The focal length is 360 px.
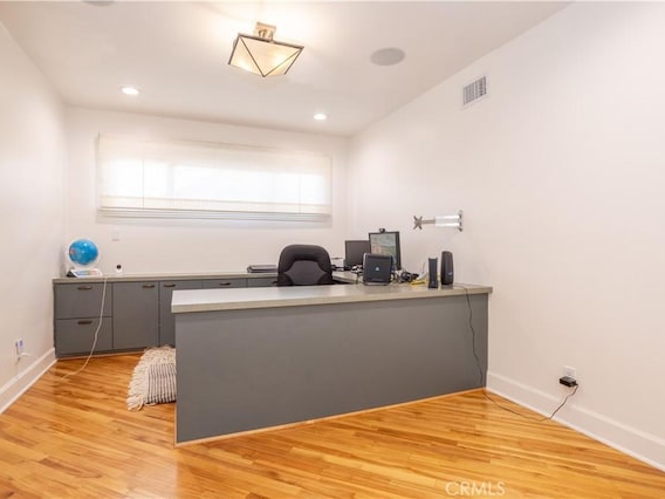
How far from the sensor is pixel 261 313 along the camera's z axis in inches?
85.2

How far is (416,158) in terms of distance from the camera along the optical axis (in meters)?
3.74

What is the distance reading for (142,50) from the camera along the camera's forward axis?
9.06 feet

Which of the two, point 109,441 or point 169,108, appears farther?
point 169,108

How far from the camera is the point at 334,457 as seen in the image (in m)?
1.92

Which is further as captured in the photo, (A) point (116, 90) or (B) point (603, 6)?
(A) point (116, 90)

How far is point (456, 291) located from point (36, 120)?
146 inches

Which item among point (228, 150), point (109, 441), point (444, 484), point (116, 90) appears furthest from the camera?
point (228, 150)

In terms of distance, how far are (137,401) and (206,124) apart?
10.7 ft

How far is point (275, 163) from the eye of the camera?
187 inches

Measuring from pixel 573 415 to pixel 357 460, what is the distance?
1.42 meters

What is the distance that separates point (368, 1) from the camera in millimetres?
2237

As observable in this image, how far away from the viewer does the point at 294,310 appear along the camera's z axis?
2252 mm

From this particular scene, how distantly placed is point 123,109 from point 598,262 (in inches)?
182

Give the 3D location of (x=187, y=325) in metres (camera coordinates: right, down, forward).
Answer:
(-0.80, 0.42, 1.98)

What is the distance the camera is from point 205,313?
6.63ft

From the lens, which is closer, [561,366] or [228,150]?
[561,366]

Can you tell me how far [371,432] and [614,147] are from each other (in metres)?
2.17

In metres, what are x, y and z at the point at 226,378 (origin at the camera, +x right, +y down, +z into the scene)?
(-0.61, 0.75, 2.08)

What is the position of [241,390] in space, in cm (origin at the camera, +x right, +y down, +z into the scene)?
(-54, 83, 212)

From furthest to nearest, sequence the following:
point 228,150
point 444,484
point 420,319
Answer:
point 228,150
point 420,319
point 444,484

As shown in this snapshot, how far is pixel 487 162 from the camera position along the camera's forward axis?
2.90 metres

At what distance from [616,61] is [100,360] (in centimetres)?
470
